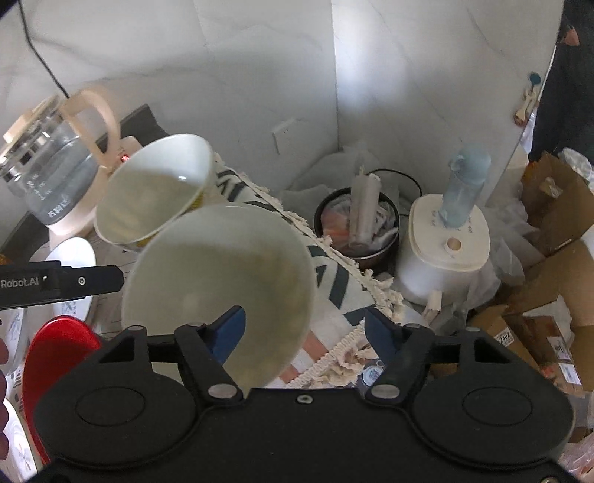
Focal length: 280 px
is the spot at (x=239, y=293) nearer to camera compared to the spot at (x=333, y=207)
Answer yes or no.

Yes

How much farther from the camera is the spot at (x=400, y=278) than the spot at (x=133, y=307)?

About 488 millimeters further away.

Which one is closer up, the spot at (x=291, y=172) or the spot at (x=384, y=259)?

That would be the spot at (x=384, y=259).

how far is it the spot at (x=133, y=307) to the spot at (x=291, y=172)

~796 millimeters

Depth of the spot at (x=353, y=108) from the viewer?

826 millimeters from the camera.

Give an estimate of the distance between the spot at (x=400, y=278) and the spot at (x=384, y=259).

About 67 millimeters, straight-line.

